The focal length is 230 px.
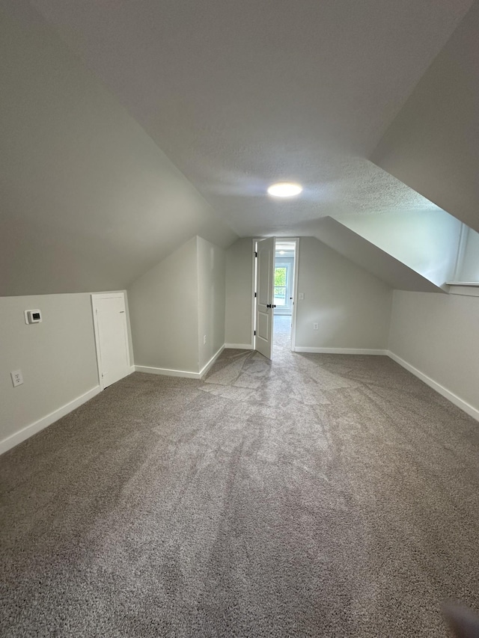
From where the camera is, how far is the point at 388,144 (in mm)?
1249

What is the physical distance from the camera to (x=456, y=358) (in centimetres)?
256

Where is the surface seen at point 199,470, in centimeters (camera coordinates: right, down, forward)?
(-29, 108, 165)

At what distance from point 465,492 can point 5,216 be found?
10.5 feet

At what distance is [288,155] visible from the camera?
1.43 metres

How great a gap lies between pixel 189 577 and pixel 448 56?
221 cm

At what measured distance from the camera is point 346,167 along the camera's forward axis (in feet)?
5.21

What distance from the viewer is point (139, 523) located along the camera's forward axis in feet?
4.26

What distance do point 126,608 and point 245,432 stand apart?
4.04 feet

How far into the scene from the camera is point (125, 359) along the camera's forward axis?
3.22 meters

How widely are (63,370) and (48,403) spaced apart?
311 mm

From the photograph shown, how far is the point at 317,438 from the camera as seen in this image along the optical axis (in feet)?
6.58

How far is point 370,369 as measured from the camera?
138 inches

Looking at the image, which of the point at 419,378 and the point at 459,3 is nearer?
the point at 459,3

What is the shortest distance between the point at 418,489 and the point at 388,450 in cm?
35

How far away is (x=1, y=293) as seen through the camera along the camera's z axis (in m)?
1.75

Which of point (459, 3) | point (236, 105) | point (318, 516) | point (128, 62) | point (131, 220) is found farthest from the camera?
point (131, 220)

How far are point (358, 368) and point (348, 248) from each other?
6.02 ft

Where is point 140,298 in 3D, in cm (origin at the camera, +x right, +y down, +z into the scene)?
(-136, -29, 318)

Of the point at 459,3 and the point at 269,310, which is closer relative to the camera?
the point at 459,3

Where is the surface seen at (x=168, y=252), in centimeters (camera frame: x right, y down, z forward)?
(-89, -83, 291)

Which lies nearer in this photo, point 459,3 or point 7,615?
point 459,3

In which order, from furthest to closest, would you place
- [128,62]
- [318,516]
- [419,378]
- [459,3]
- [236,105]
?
1. [419,378]
2. [318,516]
3. [236,105]
4. [128,62]
5. [459,3]
